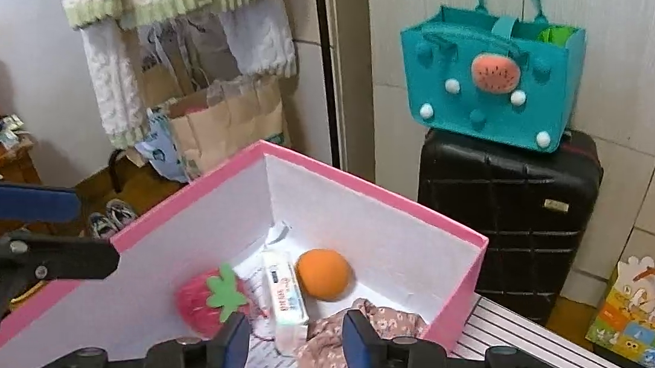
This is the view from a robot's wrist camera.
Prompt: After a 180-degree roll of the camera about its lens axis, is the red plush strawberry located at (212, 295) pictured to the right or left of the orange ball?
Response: Right.

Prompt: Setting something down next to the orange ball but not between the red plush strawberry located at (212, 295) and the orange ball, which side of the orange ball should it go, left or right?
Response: Right.

